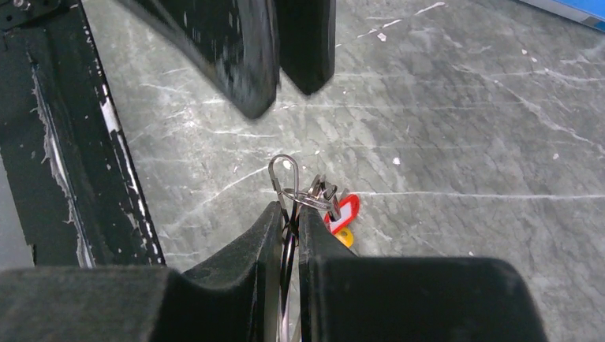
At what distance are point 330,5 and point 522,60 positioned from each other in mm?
266

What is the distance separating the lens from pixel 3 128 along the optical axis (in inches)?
12.97

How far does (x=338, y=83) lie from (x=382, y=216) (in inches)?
4.83

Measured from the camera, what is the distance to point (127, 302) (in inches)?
1.26

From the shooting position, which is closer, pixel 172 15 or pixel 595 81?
pixel 172 15

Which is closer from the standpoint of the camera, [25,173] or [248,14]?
[248,14]

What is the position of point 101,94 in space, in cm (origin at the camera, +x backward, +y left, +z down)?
(-32.6, 19.2, -7.3)

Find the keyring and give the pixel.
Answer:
(285, 174)

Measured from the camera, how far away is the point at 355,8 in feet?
1.007

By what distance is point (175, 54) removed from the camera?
12.69 inches

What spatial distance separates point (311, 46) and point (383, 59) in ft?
0.712

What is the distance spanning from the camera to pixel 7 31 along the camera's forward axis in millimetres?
337

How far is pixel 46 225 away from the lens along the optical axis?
31.6 cm

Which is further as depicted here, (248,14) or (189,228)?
(189,228)

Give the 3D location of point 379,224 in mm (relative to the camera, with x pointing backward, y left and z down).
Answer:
(-290, -66, 45)

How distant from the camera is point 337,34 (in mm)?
307

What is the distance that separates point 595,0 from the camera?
0.268 metres

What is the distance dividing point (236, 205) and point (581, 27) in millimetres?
334

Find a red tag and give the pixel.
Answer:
[343, 212]
